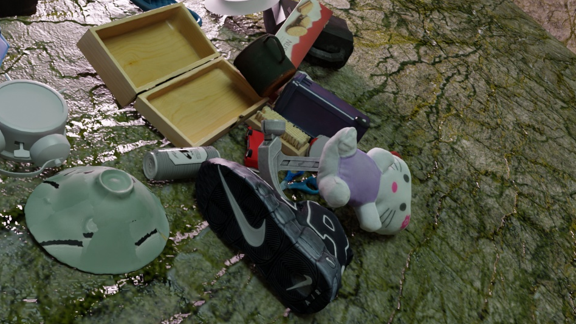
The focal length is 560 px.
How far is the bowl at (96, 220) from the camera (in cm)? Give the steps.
Endpoints: (25, 222), (168, 222)
Real span: about 17.0 cm
Apparent span = 168 - 25 = 143 px
Distance from the camera = focal length * real span / apparent span = 560 * 17.0 / 143 = 66.6 cm
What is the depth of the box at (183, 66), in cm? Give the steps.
Endpoints: (120, 19), (221, 137)
Real span: about 26.1 cm
Apparent span = sqrt((221 - 120)^2 + (137 - 19)^2) = 155 px
Distance from the camera = focal length * real span / apparent span = 560 * 26.1 / 155 = 94.3 cm
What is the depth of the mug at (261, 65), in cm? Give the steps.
Endpoints: (248, 44), (282, 85)
Real span: about 9.3 cm
Apparent span = sqrt((282 - 248)^2 + (85 - 44)^2) = 53 px
Distance from the camera = focal length * real span / apparent span = 560 * 9.3 / 53 = 98.3 cm
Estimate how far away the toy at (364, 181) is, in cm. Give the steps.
Endpoints: (320, 155), (410, 214)
Real span: about 16.3 cm
Apparent span = sqrt((410 - 320)^2 + (214 - 155)^2) = 108 px
Distance from the camera = focal length * real span / apparent span = 560 * 16.3 / 108 = 84.5 cm
